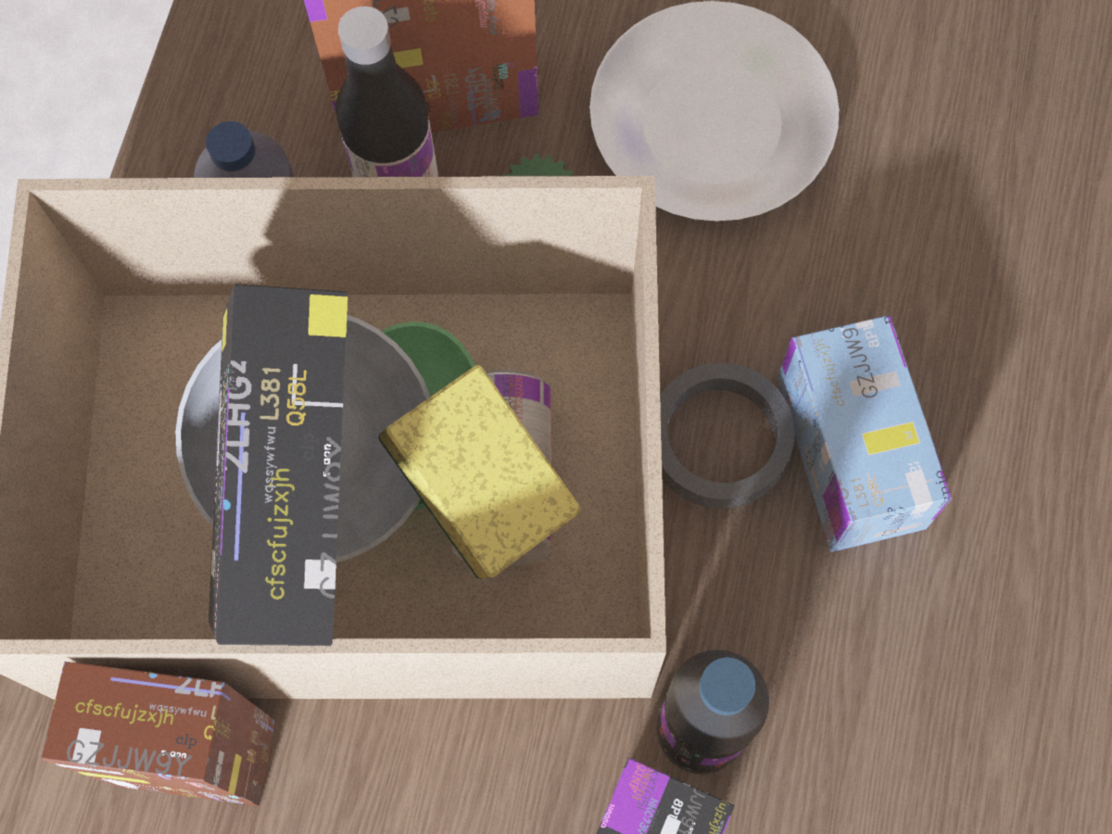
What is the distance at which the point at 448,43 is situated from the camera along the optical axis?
106.8cm

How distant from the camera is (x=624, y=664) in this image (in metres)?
0.92

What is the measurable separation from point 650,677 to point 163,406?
403mm

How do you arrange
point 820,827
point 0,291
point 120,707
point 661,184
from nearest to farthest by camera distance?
point 120,707 < point 820,827 < point 661,184 < point 0,291

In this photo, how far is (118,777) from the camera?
92.7 cm

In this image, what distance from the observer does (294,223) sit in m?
1.02

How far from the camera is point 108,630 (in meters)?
1.05

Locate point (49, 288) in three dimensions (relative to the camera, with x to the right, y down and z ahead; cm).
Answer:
(-33.0, -8.4, 101.4)

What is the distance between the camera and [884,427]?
1.02 metres

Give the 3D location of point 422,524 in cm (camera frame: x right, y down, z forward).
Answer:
(-9.3, 7.4, 107.7)

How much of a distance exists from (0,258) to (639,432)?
4.334ft

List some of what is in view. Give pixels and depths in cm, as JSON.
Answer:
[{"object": "sponge", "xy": [479, 473], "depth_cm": 95.5}, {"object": "bottle", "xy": [381, 104], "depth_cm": 99.3}]

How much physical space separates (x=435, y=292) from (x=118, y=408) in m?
0.24

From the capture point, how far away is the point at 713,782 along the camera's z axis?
1.02 metres

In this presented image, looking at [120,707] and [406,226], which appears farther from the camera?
[406,226]

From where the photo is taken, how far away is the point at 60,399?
103.5cm

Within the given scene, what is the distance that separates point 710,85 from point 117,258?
45.7 centimetres

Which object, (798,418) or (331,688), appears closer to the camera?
(331,688)
